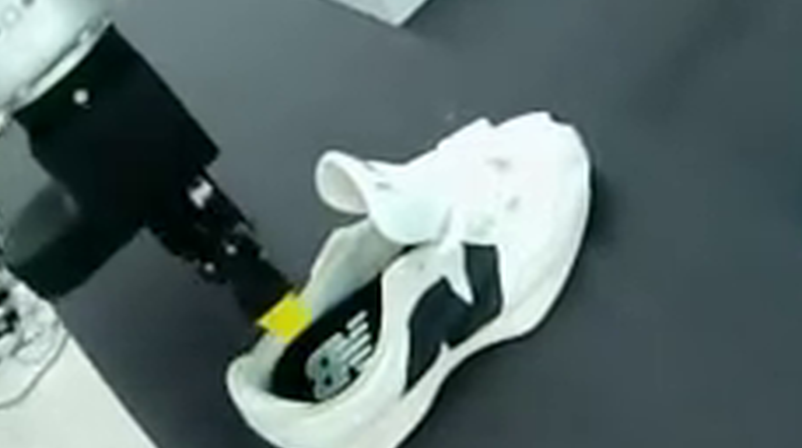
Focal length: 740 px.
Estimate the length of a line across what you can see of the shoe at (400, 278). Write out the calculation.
Real span ≈ 14.4 cm
Edges: (324, 245), (527, 333)
Apparent span = √((527 − 324)² + (333 − 245)²) = 221 px
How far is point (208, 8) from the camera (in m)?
0.769
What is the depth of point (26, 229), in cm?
32.6
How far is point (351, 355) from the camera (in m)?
0.480
